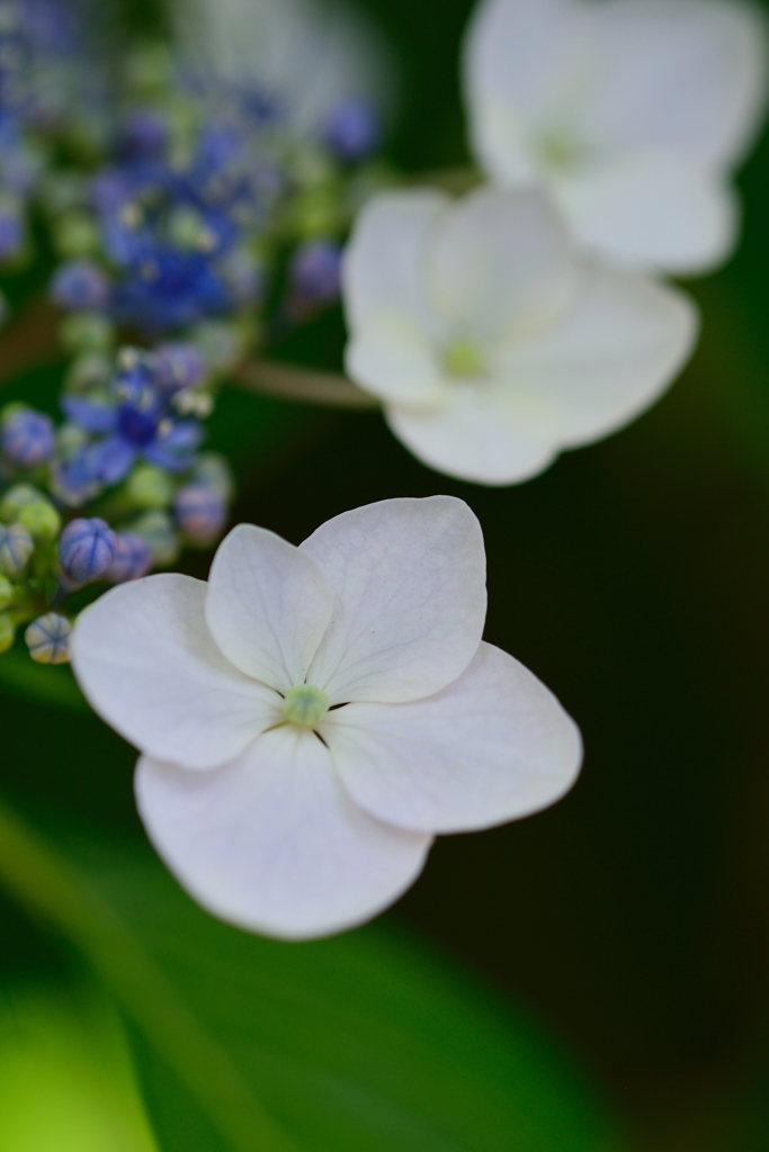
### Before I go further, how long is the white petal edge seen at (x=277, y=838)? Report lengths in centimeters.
about 1.7 cm

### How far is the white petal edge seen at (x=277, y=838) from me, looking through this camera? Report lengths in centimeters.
about 10.4 cm

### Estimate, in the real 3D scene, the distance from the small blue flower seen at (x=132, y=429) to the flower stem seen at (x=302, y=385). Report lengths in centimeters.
about 2.1 cm

